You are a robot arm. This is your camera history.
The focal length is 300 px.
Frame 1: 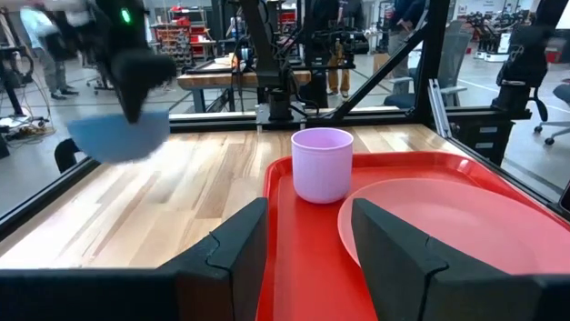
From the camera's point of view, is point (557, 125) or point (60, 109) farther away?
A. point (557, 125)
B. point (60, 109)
B
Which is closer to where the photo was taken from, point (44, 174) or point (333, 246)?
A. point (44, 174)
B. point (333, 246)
B
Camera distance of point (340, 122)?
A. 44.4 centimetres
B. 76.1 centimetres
B
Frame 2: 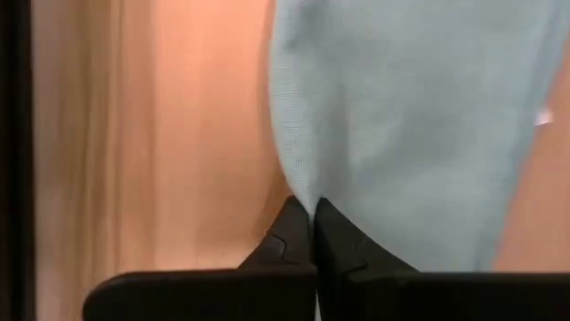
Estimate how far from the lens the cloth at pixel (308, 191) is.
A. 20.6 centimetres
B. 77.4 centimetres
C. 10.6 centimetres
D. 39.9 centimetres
C
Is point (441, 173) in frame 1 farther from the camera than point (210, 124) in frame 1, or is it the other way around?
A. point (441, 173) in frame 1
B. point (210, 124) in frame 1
B
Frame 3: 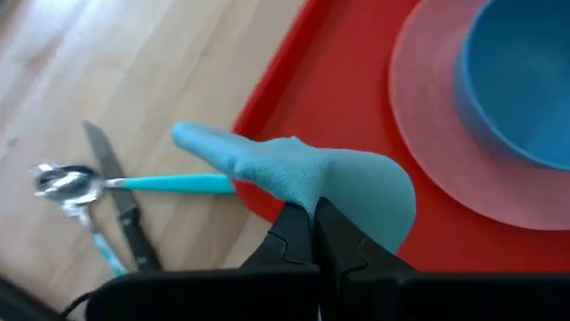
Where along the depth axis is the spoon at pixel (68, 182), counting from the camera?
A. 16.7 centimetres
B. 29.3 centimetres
B
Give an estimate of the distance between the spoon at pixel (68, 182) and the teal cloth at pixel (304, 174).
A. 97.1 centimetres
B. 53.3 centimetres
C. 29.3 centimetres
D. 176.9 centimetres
C
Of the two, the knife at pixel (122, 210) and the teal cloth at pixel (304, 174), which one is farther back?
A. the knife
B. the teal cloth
A
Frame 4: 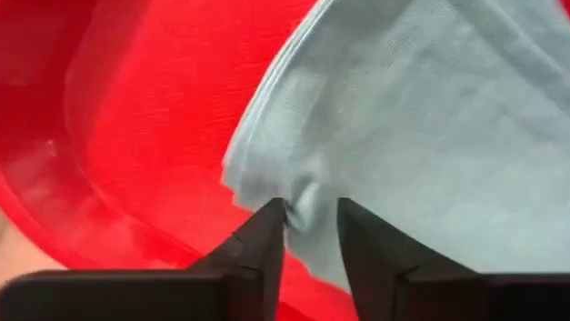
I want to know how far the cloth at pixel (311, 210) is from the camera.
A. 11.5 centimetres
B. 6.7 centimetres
A
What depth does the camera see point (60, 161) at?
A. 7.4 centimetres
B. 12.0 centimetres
B
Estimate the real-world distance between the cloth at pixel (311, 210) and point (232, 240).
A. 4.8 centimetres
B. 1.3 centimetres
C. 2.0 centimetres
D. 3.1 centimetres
A
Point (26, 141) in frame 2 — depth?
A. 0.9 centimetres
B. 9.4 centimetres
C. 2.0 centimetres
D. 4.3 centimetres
B
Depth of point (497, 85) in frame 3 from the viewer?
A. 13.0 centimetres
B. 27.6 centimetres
B
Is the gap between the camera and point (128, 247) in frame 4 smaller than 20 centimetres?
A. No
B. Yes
B
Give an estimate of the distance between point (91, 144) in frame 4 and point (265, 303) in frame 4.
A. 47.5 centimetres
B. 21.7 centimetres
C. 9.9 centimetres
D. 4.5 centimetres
C
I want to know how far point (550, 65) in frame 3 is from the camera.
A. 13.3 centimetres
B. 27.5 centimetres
B
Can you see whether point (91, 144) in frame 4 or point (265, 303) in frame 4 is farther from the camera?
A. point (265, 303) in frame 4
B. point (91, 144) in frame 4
B
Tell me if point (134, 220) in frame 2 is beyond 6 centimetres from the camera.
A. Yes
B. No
A
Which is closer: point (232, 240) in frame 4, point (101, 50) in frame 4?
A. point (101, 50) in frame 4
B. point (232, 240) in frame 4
B
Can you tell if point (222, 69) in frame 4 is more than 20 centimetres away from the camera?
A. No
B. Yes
A
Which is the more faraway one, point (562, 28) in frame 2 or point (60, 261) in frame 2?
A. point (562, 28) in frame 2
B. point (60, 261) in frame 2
A
